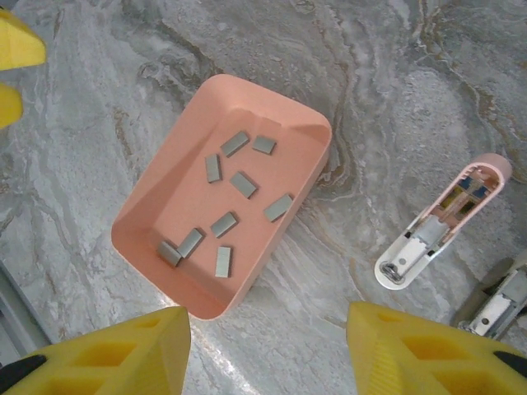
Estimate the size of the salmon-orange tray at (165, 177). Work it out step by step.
Actual size ≈ 18.4 cm
Opposite edges: (160, 290), (279, 94)
Size in pixels = sqrt((279 - 160)^2 + (290 - 94)^2) = 229 px
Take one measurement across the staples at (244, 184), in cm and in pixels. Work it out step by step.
Actual size ≈ 2.5 cm
Opposite edges: (233, 175), (253, 193)
Size in pixels = sqrt((253 - 233)^2 + (193 - 175)^2) = 27 px
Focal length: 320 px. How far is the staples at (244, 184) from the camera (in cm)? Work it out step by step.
Depth = focal length * actual size / size in pixels = 320 * 2.5 / 27 = 29.6 cm
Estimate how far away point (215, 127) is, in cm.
32.0
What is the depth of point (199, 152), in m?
0.32
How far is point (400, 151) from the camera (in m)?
0.26
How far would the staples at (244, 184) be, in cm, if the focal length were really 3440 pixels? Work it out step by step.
Depth = focal length * actual size / size in pixels = 3440 * 2.5 / 27 = 318.5 cm
